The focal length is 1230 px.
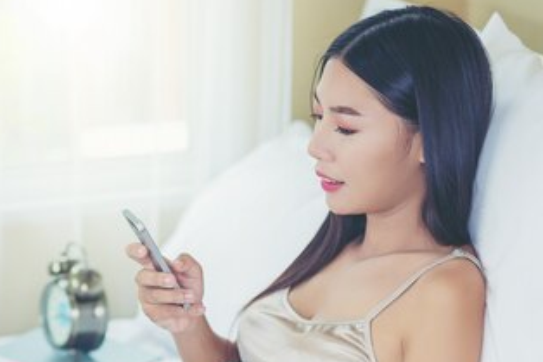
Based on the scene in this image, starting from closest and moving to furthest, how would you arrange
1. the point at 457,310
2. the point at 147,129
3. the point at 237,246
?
1. the point at 457,310
2. the point at 237,246
3. the point at 147,129

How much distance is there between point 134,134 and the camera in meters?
2.56

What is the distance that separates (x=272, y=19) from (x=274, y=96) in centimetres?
16

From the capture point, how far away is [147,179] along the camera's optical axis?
2.60 meters

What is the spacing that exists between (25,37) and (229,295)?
725mm

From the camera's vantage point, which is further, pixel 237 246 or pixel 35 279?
pixel 35 279

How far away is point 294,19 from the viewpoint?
2.65 m

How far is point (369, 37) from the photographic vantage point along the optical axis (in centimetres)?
163

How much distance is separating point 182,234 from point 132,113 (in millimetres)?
339

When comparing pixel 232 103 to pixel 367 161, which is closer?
pixel 367 161

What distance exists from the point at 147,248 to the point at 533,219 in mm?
496

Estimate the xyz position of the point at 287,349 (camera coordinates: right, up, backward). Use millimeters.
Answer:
(23, -231, -1694)

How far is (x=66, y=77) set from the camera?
2457mm

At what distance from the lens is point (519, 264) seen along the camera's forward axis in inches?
61.6

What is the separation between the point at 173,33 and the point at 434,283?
1148 mm

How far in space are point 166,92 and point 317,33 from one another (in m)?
0.36

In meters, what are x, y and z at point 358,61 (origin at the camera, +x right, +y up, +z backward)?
(0.11, 0.16, -1.63)

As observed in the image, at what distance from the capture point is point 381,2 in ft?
7.90

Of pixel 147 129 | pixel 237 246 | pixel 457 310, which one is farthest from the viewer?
pixel 147 129

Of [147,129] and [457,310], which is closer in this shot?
[457,310]

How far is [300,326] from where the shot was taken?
1.69 m

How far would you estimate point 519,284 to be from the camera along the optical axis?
1.55 m

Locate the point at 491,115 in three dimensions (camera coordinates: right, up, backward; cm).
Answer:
(30, 9, -173)
